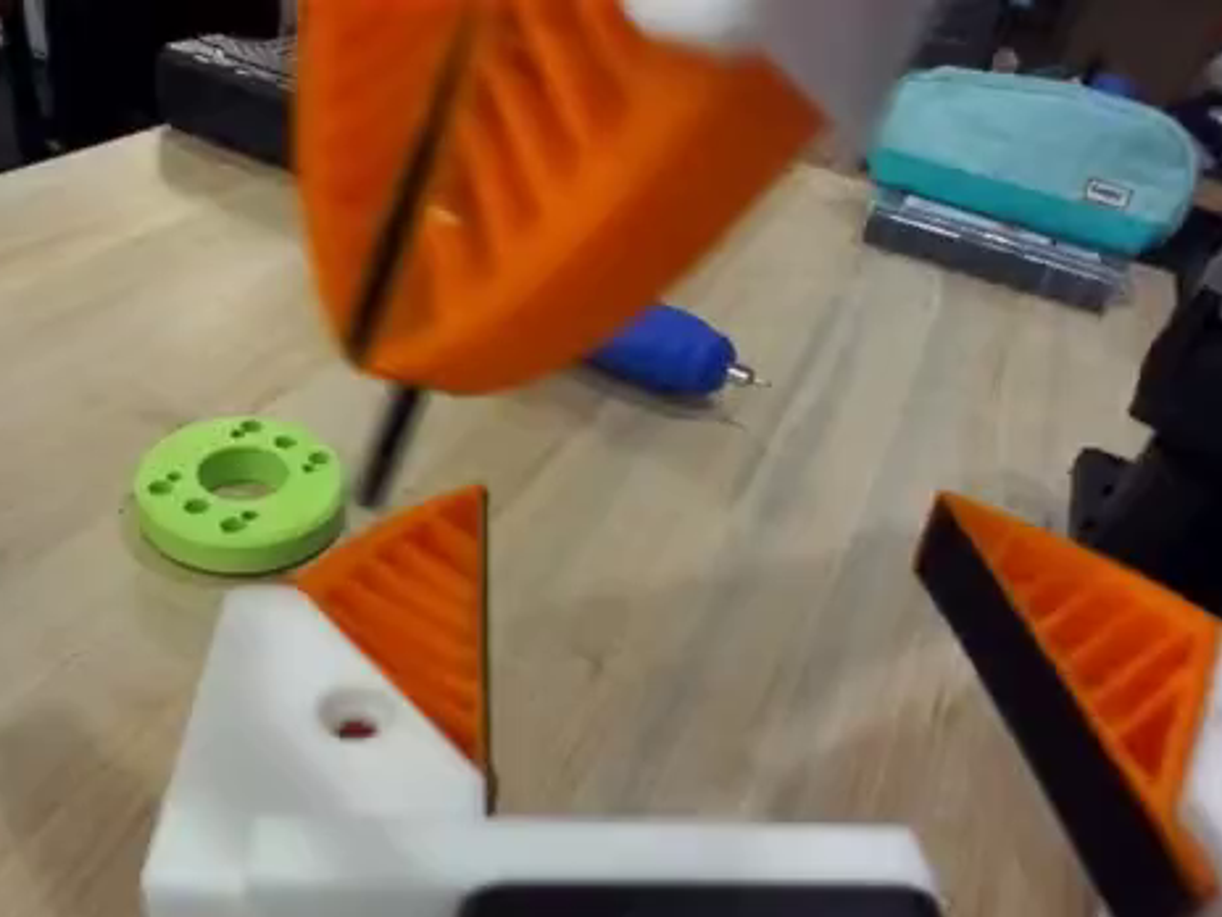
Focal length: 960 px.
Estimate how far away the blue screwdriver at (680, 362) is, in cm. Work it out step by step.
True size ≈ 4.4 cm
Edge pixels: (669, 394), (697, 318)
Apparent size = √((697 - 669)² + (394 - 318)²) = 81 px
Distance from the camera = focal length × true size / apparent size = 960 × 4.4 / 81 = 52.1 cm
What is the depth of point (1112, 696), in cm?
15.4
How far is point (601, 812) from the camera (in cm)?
32.5
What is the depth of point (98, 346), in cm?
50.8
